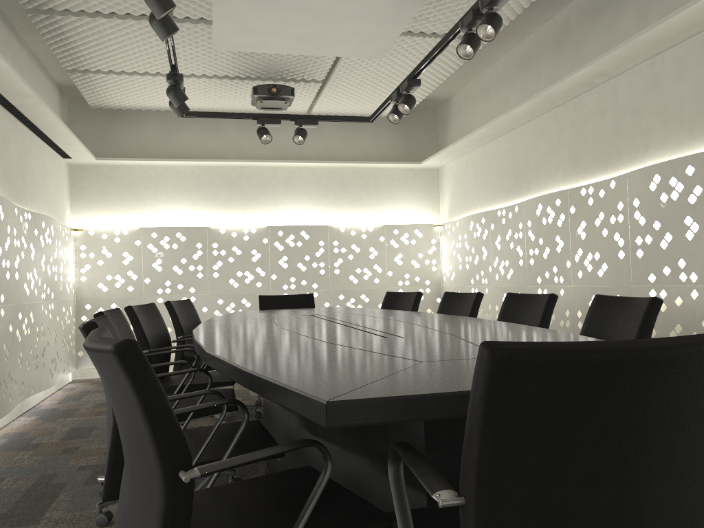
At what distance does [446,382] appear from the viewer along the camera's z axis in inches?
40.8

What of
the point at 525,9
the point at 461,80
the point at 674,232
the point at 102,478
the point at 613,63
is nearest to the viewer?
the point at 102,478

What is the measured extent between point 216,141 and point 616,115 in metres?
3.80

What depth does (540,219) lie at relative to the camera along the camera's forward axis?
4.42m

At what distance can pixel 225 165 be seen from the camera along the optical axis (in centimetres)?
602

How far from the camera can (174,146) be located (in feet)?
19.6

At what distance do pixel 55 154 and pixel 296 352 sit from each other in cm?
456

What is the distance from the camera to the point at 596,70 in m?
3.56

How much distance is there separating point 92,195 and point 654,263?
4846mm

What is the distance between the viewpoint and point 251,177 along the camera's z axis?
6.13 meters

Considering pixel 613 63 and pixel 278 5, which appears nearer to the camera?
pixel 278 5

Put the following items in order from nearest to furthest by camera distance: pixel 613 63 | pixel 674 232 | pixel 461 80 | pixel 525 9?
pixel 674 232
pixel 613 63
pixel 525 9
pixel 461 80

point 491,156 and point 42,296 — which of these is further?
point 491,156

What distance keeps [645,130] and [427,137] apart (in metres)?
3.29

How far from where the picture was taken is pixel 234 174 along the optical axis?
20.0 feet

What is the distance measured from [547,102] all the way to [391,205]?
250cm

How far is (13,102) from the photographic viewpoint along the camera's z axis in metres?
3.82

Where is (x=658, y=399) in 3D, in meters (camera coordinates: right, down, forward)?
(0.38, 0.17, 0.76)

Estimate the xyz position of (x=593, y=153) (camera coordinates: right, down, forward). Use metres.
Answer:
(1.56, -0.71, 3.92)

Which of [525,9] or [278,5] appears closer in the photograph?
[278,5]

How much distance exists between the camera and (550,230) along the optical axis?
431 centimetres

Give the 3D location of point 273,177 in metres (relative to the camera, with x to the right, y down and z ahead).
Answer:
(-0.79, -0.88, 6.19)

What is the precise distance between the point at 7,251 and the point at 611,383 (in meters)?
3.90
